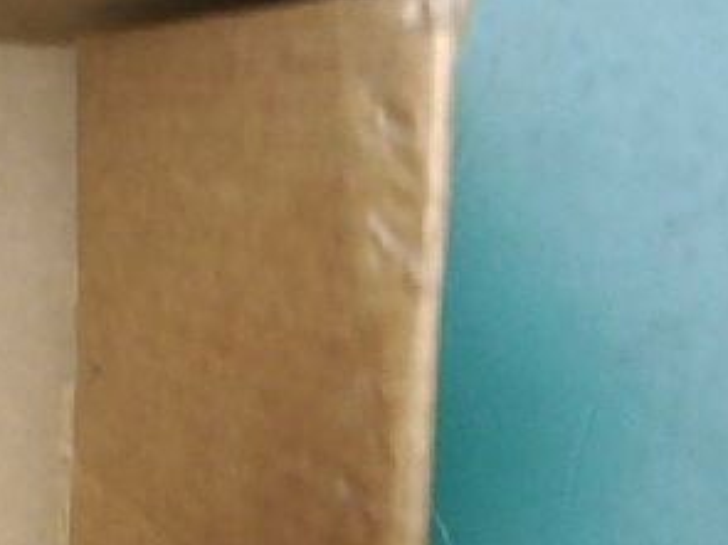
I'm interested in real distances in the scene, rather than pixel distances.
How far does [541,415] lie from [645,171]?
0.048 meters

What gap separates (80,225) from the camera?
8.72 inches

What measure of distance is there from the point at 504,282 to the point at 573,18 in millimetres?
48

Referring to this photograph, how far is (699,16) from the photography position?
0.218 m

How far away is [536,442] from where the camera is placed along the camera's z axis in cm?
22.3

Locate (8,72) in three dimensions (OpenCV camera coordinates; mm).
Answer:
(-65, -36, 223)

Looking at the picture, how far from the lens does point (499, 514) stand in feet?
0.736

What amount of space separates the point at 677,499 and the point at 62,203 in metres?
0.125

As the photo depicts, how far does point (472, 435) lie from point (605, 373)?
0.027m

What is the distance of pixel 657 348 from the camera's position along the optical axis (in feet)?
0.724

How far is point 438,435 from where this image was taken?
0.736 feet

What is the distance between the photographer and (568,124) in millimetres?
220

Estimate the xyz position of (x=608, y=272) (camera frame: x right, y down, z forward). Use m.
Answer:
(0.044, 0.000, 0.221)

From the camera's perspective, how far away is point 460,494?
8.84 inches

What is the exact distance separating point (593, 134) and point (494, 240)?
0.084 feet

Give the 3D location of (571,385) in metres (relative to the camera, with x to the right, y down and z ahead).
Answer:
(0.038, 0.021, 0.222)

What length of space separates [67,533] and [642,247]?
0.390 feet

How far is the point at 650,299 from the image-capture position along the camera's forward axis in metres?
0.220
